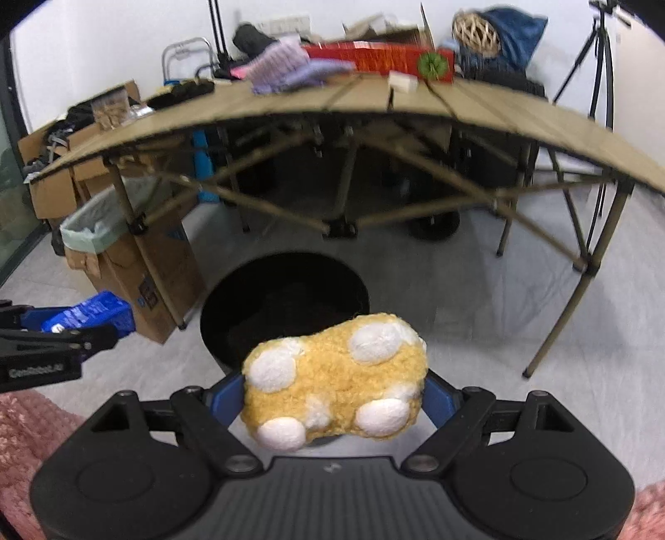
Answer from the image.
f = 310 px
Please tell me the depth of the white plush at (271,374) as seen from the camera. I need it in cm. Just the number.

12.0

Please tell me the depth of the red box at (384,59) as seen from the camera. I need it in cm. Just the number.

43.7

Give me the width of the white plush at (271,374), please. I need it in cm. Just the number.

1.7

